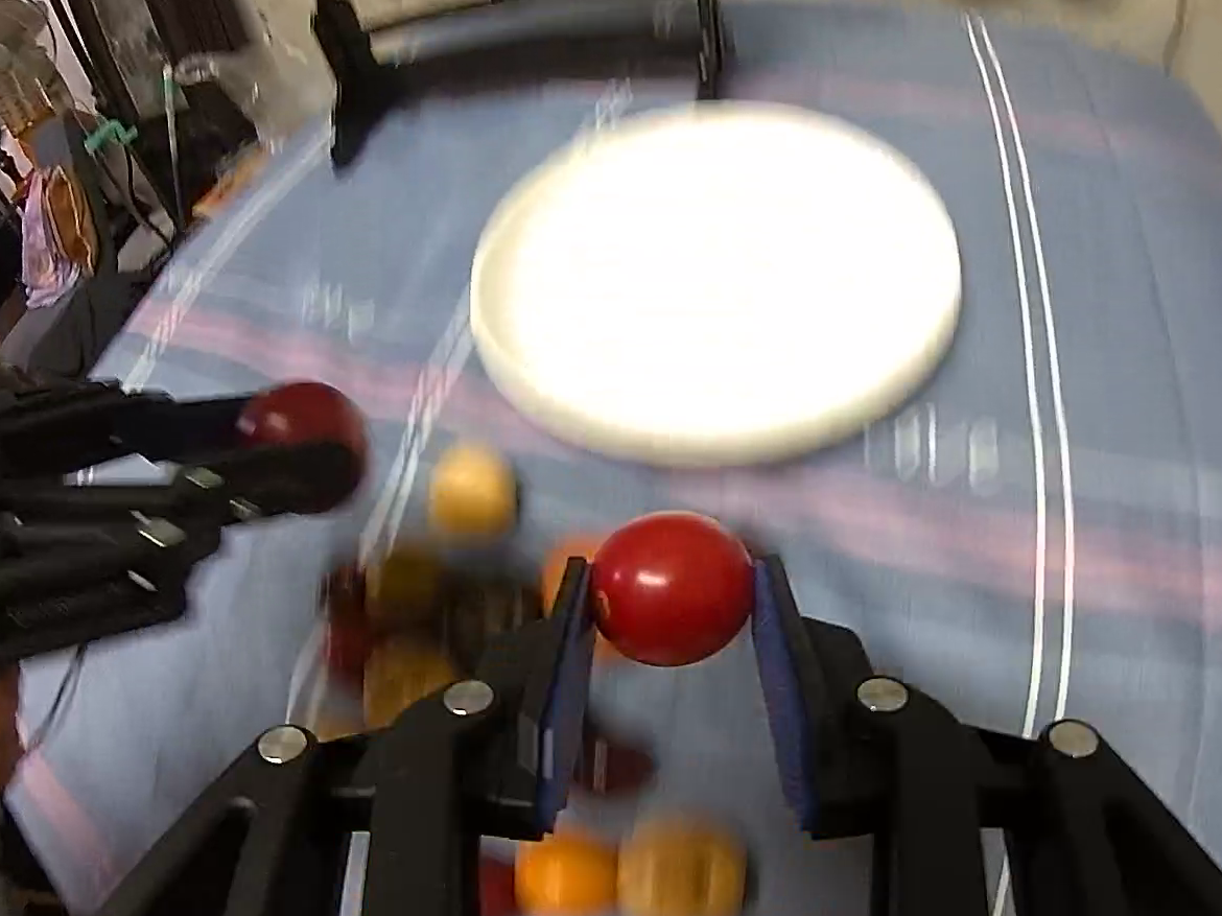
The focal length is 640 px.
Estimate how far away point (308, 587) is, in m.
0.269
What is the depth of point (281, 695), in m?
0.237
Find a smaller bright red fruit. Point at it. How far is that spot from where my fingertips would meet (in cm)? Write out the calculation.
Where the fingertips would meet: at (684, 589), depth ≈ 12.9 cm
Smaller bright red fruit: at (672, 588), depth ≈ 11.1 cm
Forward = object depth - fingertip depth = 11.1 - 12.9 = -1.8 cm
Right of the fingertips ≈ -0.2 cm
Down from the fingertips ≈ -0.5 cm
Distance = sqrt(forward^2 + right^2 + down^2) = sqrt((-1.8)^2 + (-0.2)^2 + (-0.5)^2) = 1.9 cm
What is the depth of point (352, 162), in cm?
49.4
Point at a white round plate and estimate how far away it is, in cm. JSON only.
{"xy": [719, 280], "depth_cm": 34.2}
